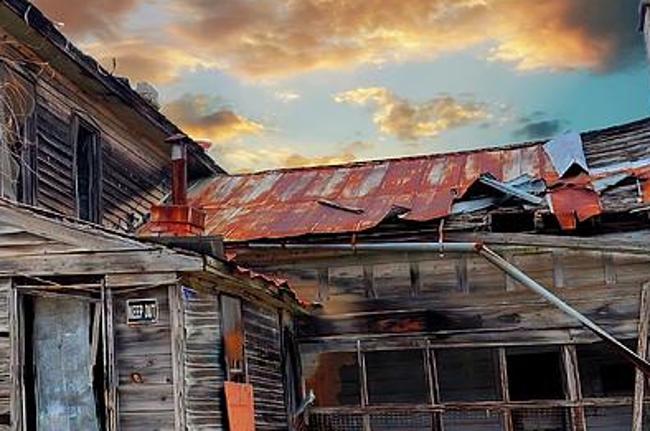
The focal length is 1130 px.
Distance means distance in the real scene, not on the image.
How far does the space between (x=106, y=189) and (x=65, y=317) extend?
5.15 metres

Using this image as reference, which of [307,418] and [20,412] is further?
[307,418]

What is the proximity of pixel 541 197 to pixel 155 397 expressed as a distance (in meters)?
6.85

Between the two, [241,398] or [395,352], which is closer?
[241,398]

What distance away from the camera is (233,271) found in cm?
1184

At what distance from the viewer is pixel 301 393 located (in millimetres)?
15323

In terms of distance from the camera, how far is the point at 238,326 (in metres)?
12.8

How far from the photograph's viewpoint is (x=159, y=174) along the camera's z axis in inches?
748

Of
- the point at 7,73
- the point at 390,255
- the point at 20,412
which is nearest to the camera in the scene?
the point at 20,412

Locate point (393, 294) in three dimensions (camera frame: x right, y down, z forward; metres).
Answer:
(0.90, 1.07, 15.64)

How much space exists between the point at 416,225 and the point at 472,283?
41.6 inches

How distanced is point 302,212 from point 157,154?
334 centimetres

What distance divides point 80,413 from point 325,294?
530cm

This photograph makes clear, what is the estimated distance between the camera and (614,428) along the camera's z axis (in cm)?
1710

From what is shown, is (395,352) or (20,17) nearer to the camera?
(20,17)

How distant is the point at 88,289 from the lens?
1129 cm

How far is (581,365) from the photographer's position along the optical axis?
17.8 metres

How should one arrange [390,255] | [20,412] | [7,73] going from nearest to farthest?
[20,412] → [7,73] → [390,255]

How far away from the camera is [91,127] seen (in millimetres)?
15860

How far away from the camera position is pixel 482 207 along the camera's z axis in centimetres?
1568

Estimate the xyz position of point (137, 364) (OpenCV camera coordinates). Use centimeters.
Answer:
(-185, 147, 1105)

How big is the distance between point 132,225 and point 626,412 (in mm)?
7737

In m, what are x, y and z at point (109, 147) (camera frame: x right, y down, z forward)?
(-3.22, -1.01, 16.67)
